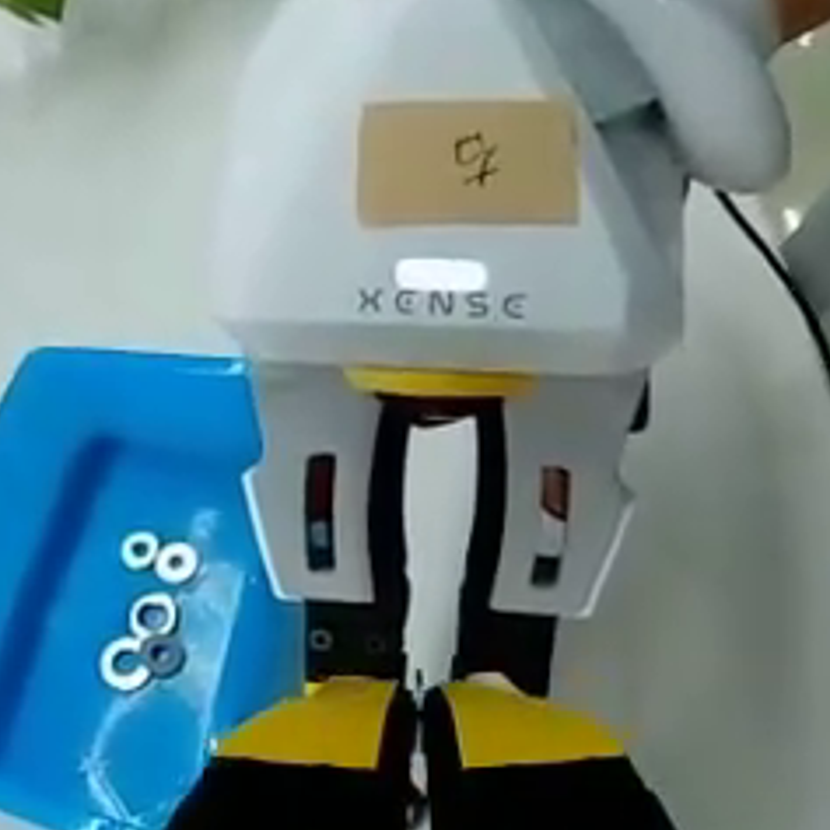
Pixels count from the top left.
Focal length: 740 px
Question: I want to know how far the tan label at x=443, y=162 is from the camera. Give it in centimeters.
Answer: Somewhere near 8.3 cm.

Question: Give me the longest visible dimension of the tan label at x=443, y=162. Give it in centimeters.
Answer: 2.5 cm or so.

